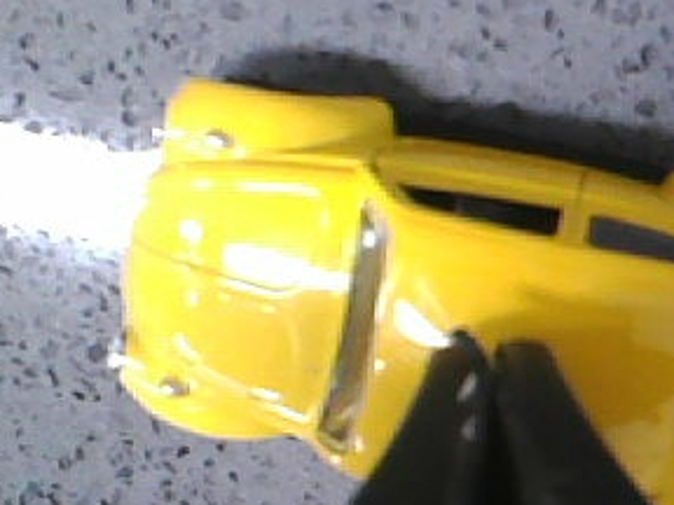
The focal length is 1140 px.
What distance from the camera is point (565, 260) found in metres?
0.13

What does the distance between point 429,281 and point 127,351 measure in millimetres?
49

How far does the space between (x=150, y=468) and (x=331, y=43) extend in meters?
0.07

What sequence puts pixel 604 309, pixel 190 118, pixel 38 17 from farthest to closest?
pixel 38 17 → pixel 190 118 → pixel 604 309

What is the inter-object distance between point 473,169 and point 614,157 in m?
0.03

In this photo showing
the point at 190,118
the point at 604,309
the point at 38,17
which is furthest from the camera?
the point at 38,17

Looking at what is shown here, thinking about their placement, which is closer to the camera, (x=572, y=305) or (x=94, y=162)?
(x=572, y=305)

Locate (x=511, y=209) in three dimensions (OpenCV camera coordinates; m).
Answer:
(0.021, -0.005, 0.135)

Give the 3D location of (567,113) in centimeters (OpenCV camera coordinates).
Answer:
(3.3, -2.0, 16.1)

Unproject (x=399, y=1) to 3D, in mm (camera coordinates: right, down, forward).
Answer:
(9, -36, 163)

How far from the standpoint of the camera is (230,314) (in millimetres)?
148

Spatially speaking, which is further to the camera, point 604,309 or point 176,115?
point 176,115

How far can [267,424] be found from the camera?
15.0 centimetres

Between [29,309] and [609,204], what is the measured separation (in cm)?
9.6

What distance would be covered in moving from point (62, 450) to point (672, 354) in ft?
0.34

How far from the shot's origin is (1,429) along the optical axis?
192 millimetres

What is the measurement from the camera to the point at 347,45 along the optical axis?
6.54 inches

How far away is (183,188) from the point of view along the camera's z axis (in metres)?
0.15

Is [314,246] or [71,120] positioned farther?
[71,120]

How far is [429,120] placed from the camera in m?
0.17

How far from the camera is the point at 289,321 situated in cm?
14.3

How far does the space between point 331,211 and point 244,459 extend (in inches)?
2.32

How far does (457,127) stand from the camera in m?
0.17
